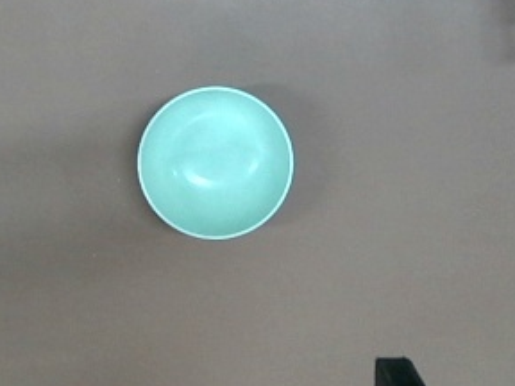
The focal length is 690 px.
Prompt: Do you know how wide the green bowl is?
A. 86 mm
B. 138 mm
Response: B

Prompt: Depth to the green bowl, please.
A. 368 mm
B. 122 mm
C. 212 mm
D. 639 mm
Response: D

